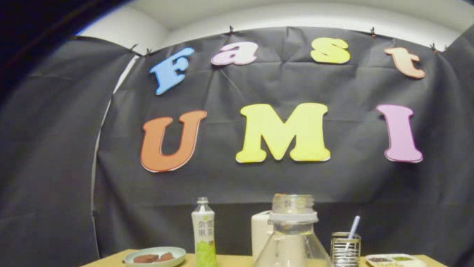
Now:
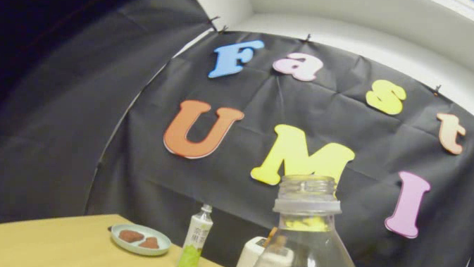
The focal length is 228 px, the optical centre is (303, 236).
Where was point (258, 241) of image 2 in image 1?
[263, 214]
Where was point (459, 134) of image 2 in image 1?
[414, 61]
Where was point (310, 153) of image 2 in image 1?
[284, 120]
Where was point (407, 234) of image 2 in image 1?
[412, 159]
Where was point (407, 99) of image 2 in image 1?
[350, 47]
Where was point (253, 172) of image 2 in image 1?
[238, 157]
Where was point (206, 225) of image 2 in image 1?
[208, 215]
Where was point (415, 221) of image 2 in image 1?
[414, 145]
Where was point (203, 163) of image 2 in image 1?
[187, 168]
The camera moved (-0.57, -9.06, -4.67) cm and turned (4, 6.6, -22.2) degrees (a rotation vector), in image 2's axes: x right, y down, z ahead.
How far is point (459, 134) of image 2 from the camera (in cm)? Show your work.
In image 1: (414, 61)
Lens distortion: too large to triangulate
Depth by eye ≈ 90.4 cm
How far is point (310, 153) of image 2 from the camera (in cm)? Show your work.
In image 1: (284, 120)
Lens distortion: too large to triangulate
Depth by eye ≈ 83.3 cm
